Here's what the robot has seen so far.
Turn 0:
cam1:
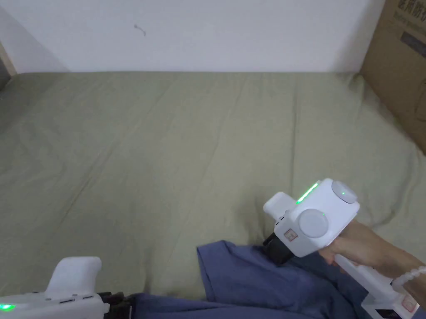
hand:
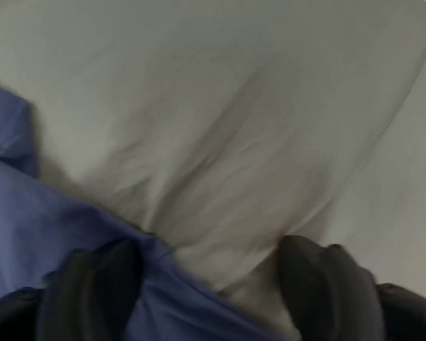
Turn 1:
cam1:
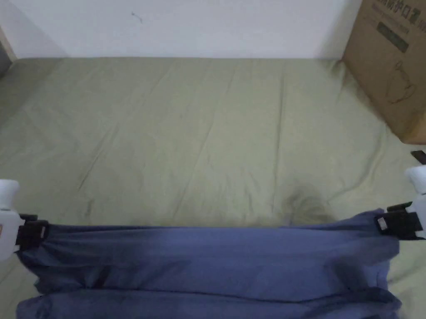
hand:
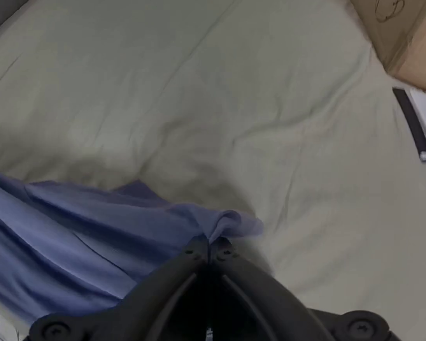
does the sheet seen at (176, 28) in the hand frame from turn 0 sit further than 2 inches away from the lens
yep
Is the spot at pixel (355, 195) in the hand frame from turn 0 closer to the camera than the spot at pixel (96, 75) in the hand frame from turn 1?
yep
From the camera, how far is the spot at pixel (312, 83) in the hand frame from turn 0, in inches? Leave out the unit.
4.3
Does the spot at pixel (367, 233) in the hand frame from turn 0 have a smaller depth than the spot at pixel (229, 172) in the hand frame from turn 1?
yep
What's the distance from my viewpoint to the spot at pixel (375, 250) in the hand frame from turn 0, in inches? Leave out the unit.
3.8
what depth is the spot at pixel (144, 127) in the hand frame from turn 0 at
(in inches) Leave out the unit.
3.6
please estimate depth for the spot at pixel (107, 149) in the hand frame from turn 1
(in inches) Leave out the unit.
11.2
